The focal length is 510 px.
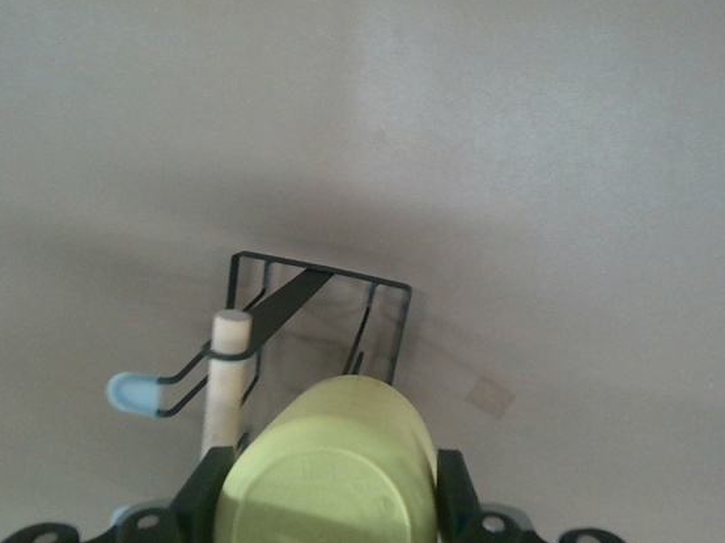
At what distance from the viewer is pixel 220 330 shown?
0.20m

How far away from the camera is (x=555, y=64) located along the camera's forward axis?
1.041 feet

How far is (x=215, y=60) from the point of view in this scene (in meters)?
0.35

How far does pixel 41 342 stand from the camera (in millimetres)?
415

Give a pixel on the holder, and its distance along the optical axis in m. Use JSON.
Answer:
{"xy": [293, 301], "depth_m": 0.279}

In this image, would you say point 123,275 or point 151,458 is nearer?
point 123,275

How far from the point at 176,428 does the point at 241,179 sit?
0.687 ft

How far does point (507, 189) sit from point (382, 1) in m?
0.14

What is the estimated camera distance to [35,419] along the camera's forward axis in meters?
0.43

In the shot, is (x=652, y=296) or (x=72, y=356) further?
(x=72, y=356)

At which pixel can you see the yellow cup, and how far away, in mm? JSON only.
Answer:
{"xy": [330, 490], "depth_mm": 122}

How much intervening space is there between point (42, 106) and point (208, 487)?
36.0cm

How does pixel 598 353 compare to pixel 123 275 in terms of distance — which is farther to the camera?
pixel 123 275

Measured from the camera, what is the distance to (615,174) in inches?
12.74

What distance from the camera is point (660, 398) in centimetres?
34.5

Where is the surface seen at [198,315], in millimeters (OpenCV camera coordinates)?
(-125, 34, 388)

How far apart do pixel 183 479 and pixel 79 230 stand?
218mm

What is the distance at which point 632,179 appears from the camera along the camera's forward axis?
322 mm

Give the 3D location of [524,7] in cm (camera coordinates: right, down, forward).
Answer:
(10.0, -16.3, 31.4)
